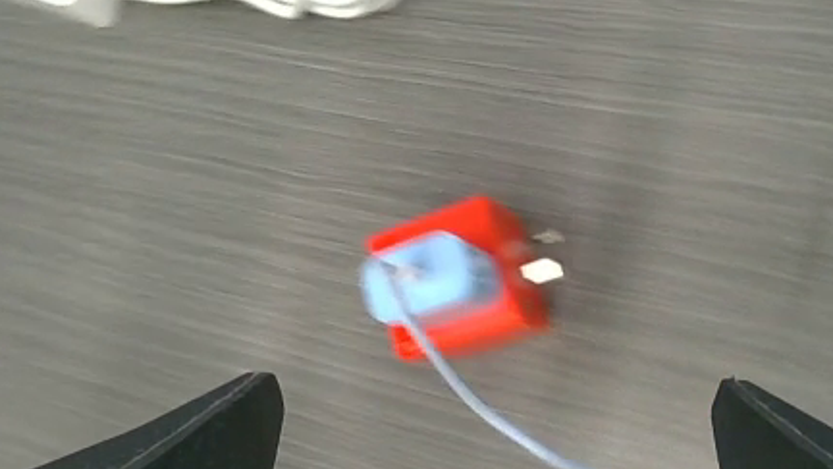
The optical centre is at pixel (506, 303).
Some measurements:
> How is the red cube socket positioned relative to the camera? Give its x, y, z in millimetres, where the axes are x forward, y left, z up.
321, -5, -4
> Estimate the offset from the camera to the light blue plug in millimetres, expressed along x forward, y left, z up.
280, 22, 10
